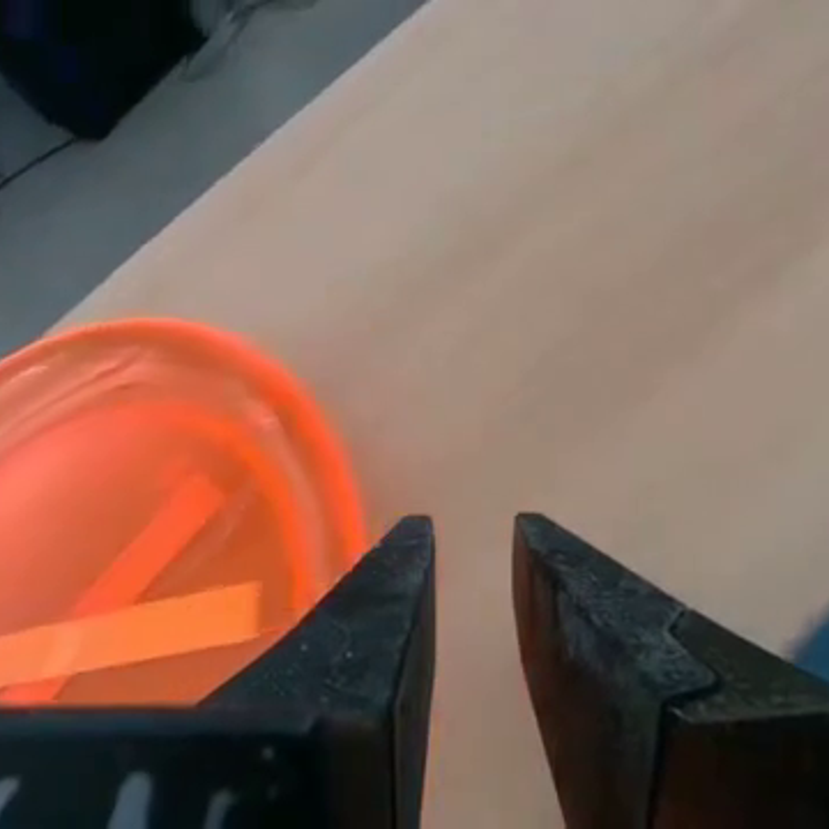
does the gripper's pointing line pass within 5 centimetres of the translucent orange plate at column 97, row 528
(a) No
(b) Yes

(a) No

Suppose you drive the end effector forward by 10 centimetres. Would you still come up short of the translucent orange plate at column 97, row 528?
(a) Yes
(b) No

(b) No

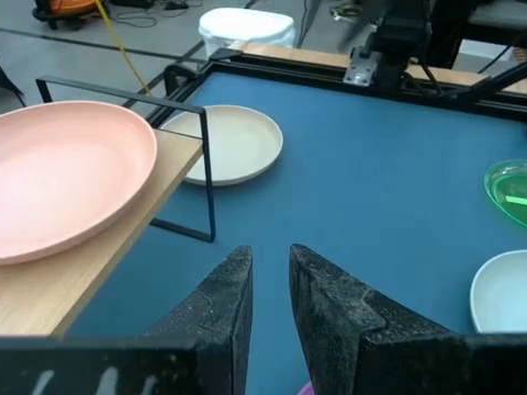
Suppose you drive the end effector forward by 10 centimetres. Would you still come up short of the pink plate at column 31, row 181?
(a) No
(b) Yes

(b) Yes

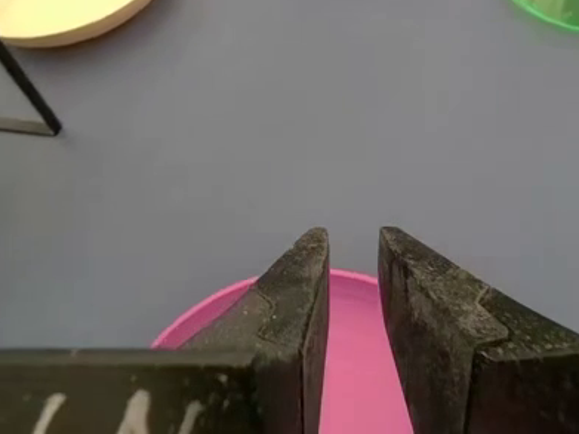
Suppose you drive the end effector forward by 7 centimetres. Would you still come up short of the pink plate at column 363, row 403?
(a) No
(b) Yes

(b) Yes

